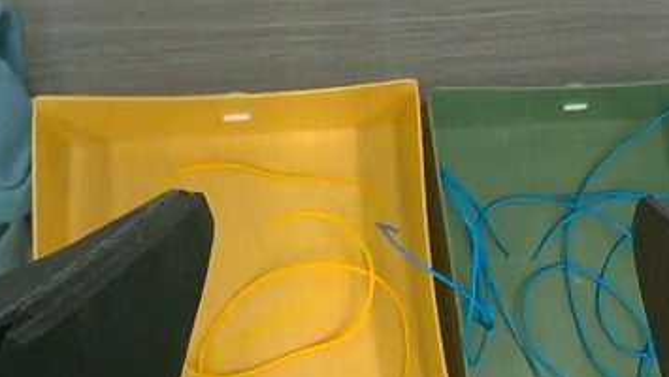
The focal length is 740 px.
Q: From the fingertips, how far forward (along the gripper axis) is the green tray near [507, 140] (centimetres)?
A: Approx. 19.5 centimetres.
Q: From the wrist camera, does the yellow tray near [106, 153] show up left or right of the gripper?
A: Left.
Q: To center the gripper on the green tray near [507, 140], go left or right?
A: Right.
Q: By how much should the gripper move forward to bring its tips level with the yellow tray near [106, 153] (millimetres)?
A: Approx. 159 millimetres.
